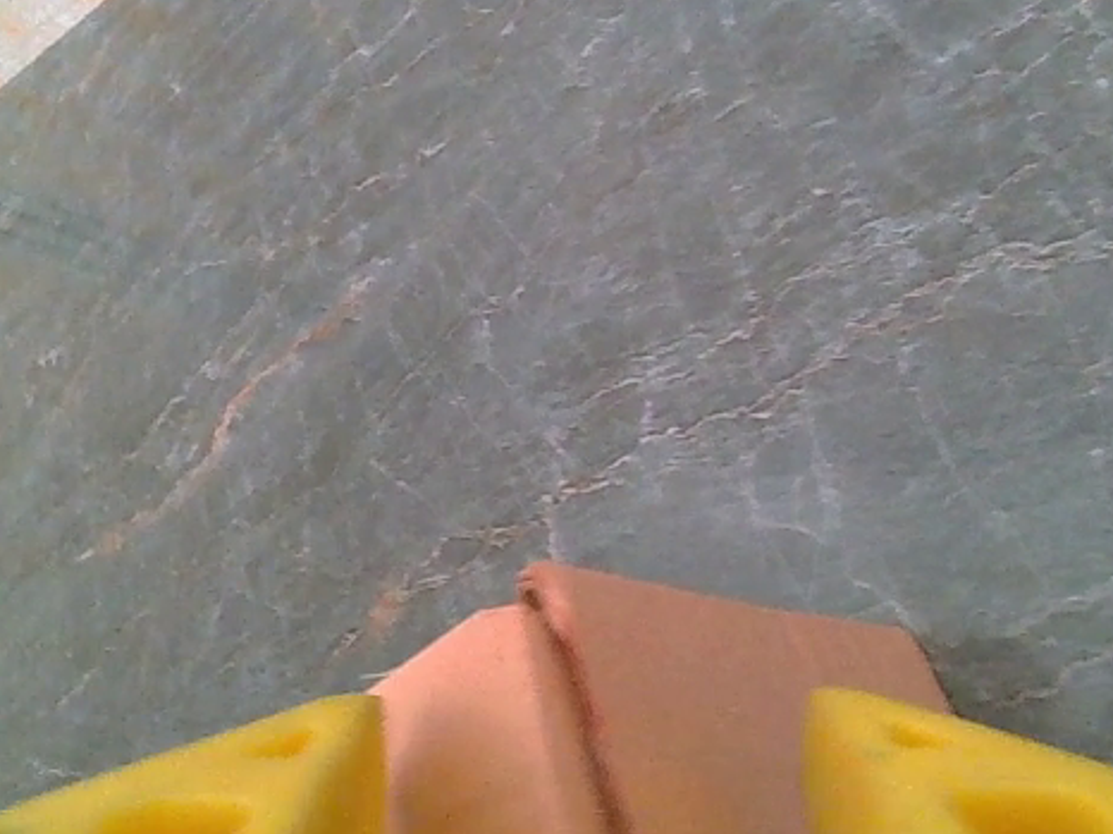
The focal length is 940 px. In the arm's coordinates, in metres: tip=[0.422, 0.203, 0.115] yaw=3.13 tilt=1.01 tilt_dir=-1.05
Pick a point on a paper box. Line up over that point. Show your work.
Paper box: pixel (629, 751)
Spot straight below the gripper: (593, 733)
Offset right in the image ≈ 0.002 m
Offset up in the image ≈ -0.002 m
Image right, in the arm's axes = (cos(yaw), sin(yaw)) = (cos(3.13), sin(3.13)) = (-1.000, 0.012)
Image up, in the arm's axes = (-sin(yaw), cos(yaw)) = (-0.012, -1.000)
Move = offset right × image right + offset up × image up = 0.002 × (-1.000, 0.012) + (-0.002) × (-0.012, -1.000) = (-0.002, 0.002) m
Target = tip + move = (0.422, 0.203) + (-0.002, 0.002) = (0.420, 0.205) m
Distance to move = √((-0.002)² + 0.002²) = 0.003 m
Lined up before moving (within 0.02 m)? 0.003 < 0.02, so yes
